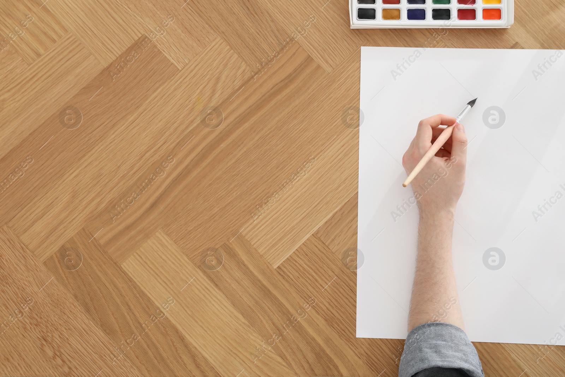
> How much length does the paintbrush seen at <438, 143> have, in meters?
0.158 m, roughly.
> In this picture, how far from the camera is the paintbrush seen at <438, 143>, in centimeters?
Its depth is about 62.8 cm.
